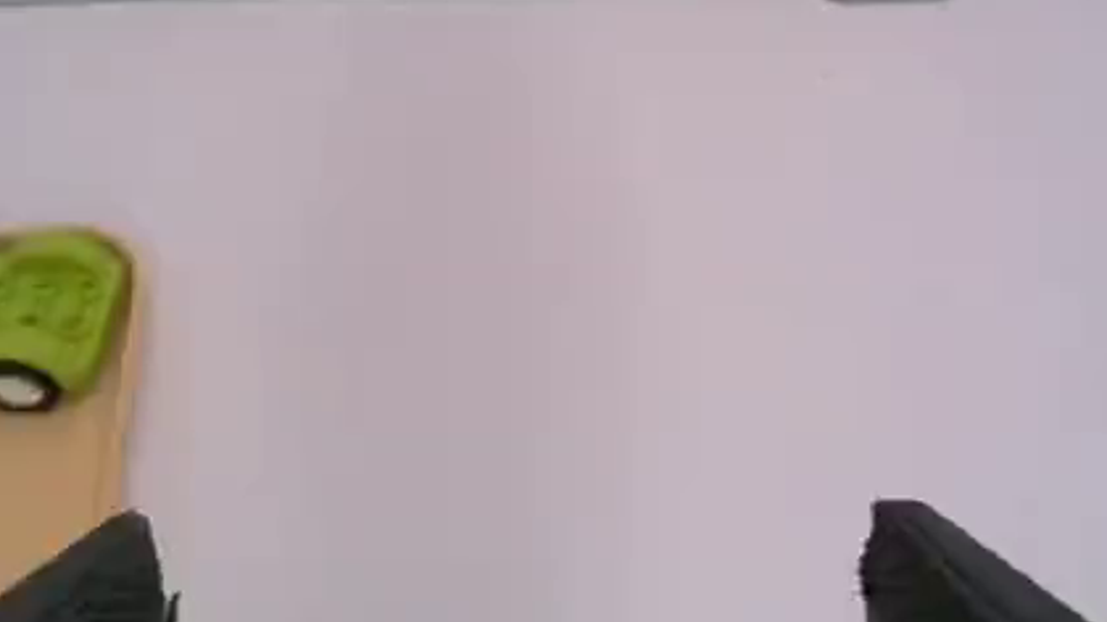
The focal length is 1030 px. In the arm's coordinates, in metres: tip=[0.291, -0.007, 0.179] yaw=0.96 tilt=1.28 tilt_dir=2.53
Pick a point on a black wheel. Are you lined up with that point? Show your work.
Black wheel: at (6, 383)
Spot straight below the gripper: below the picture
Error right in the picture ~ -0.171 m
Error up in the picture ~ 0.161 m
Picture right, in the arm's axes = (cos(yaw), sin(yaw)) = (cos(0.96), sin(0.96)) = (0.574, 0.819)
Picture up, in the arm's axes = (-sin(yaw), cos(yaw)) = (-0.819, 0.574)
Move = error right * picture right + error up * picture up = -0.171 * (0.574, 0.819) + 0.161 * (-0.819, 0.574) = (-0.230, -0.048) m
Target = tip + move = (0.291, -0.007) + (-0.230, -0.048) = (0.061, -0.055) m
Length of the move = sqrt((-0.230)**2 + (-0.048)**2) = 0.235 m
Lined up (within 0.02 m)? 0.235 >= 0.02, so no
